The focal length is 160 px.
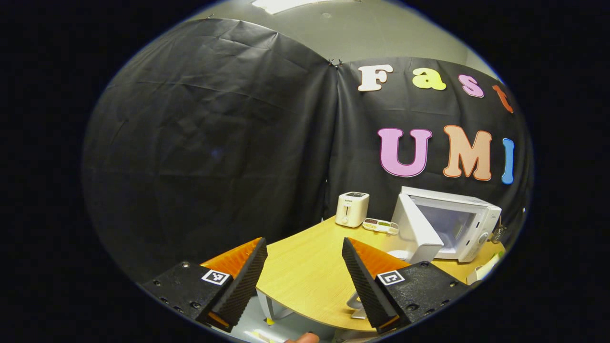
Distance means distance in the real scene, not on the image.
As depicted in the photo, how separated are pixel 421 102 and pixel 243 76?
2.984 feet

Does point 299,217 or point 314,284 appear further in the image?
point 299,217

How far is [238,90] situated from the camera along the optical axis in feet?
1.491

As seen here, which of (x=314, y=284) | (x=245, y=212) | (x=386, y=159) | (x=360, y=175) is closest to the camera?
(x=314, y=284)

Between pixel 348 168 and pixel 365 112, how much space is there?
1.398ft

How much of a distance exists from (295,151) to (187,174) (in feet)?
1.555

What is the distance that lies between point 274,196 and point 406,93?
3.208 ft

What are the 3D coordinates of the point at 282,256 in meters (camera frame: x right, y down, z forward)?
(-0.058, 0.249, 0.350)

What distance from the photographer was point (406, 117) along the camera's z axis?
65.3 centimetres

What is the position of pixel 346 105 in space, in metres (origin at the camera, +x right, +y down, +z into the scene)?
(0.289, -0.538, 0.921)

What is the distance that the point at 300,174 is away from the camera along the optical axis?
2.503 feet

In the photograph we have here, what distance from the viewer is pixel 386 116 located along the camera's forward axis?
2.428ft

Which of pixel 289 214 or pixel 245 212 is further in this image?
pixel 289 214

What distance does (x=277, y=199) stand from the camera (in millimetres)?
646

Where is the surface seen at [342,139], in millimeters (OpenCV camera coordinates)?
(243, -254, 923)

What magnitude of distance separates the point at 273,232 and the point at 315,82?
984mm

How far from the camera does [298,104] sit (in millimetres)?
696

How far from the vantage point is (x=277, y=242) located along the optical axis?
0.423 m

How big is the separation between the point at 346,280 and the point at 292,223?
1.629ft

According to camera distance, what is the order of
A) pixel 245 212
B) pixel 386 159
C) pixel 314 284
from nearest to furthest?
pixel 314 284
pixel 245 212
pixel 386 159

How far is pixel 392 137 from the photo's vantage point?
0.719 meters

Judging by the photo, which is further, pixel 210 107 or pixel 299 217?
pixel 299 217

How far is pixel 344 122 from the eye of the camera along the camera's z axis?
930 millimetres
